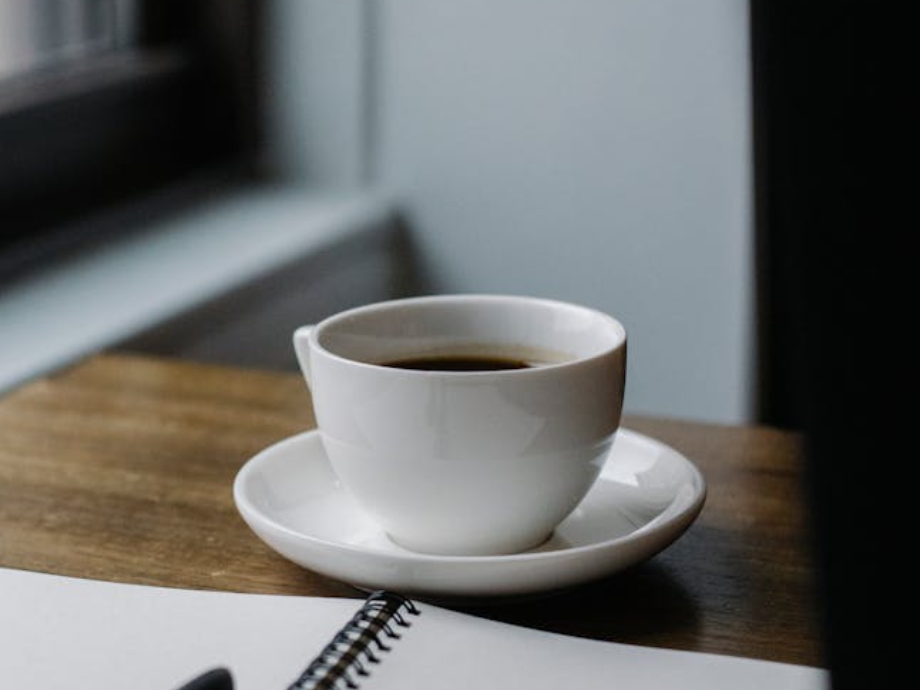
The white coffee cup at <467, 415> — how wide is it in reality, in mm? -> 98 millimeters.
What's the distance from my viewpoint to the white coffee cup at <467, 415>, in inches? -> 33.6 inches.
